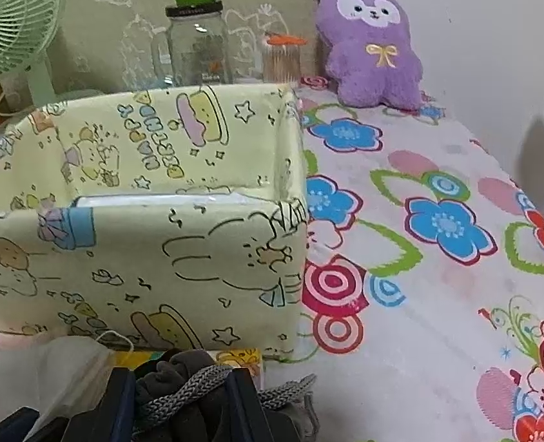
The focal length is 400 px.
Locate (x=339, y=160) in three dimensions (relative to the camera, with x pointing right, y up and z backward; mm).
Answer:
(67, 59, -383)

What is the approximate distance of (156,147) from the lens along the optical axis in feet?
0.948

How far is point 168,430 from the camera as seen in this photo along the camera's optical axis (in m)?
0.104

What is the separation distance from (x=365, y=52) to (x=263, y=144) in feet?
0.947

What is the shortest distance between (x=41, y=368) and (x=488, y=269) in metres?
0.294

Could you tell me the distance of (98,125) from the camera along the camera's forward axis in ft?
0.908

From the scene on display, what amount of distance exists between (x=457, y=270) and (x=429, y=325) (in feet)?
0.198

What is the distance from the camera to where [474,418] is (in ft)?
0.569

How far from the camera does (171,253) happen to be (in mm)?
160

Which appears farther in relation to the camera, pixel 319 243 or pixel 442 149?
pixel 442 149

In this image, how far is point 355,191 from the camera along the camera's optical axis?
1.112ft

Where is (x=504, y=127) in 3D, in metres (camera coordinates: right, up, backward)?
(0.477, 0.201, -0.690)

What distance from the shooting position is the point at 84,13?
1.745 ft

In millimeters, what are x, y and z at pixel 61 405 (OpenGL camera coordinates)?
(-81, -73, -128)

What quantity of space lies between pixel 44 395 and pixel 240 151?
0.691 feet

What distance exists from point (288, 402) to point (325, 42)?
51.3 cm

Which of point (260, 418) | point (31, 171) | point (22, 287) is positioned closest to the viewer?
point (260, 418)

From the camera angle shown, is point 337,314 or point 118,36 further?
point 118,36

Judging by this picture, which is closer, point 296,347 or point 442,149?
point 296,347

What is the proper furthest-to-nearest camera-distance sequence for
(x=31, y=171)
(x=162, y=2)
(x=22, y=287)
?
(x=162, y=2) → (x=31, y=171) → (x=22, y=287)

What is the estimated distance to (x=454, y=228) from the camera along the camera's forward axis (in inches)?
11.87

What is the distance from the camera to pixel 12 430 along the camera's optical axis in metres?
0.106

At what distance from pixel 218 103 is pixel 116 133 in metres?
0.082
